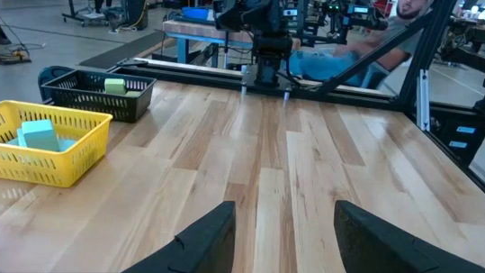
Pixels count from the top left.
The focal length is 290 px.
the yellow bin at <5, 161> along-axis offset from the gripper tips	8.2 inches
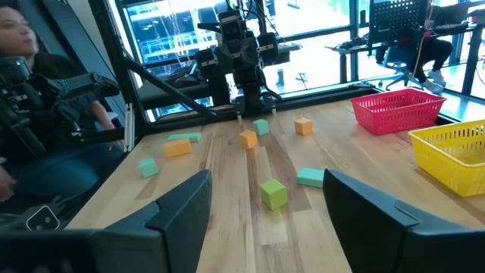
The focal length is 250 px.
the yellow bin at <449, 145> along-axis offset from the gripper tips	10.6 inches
